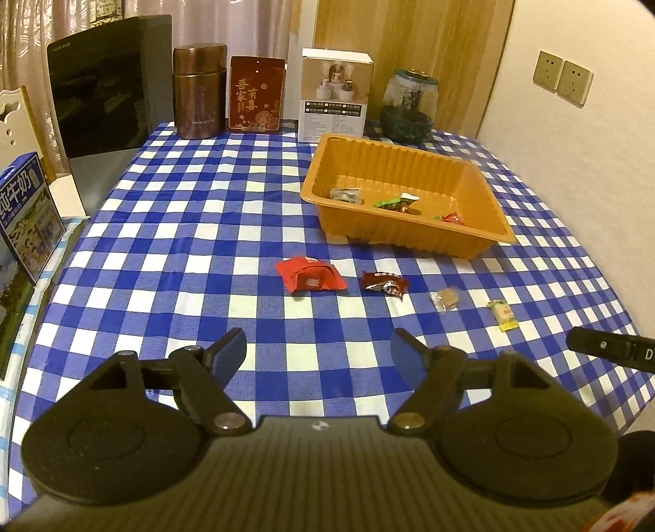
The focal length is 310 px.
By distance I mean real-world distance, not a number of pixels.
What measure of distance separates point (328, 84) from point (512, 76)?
20.60 inches

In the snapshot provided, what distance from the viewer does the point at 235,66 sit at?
49.1cm

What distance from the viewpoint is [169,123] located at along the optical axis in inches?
24.46

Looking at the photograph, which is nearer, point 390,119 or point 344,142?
point 344,142

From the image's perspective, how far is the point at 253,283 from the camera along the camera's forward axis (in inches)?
12.64

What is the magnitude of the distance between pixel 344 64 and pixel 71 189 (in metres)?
0.921

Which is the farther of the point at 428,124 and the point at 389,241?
the point at 428,124

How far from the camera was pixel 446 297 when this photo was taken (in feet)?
1.053

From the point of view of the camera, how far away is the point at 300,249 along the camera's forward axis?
1.216ft

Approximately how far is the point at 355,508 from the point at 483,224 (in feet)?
1.449

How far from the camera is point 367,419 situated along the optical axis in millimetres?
61

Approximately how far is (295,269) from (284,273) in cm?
1.5

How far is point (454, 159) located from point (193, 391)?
1.721ft

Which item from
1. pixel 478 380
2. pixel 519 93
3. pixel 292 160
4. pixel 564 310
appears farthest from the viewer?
pixel 519 93

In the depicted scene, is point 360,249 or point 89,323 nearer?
point 89,323

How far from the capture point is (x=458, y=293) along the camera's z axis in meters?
0.340

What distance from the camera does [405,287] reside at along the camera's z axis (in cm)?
33.8

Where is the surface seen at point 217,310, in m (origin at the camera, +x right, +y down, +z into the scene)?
(-0.101, 0.052, 0.289)

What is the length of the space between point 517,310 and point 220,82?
0.645m

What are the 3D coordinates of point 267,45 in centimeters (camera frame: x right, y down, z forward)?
(-24.5, -102.3, 118.6)

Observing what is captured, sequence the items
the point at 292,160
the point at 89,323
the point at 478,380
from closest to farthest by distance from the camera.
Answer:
the point at 478,380
the point at 89,323
the point at 292,160

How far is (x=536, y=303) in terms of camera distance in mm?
339

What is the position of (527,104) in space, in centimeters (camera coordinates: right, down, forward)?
(52.2, -38.4, 55.6)
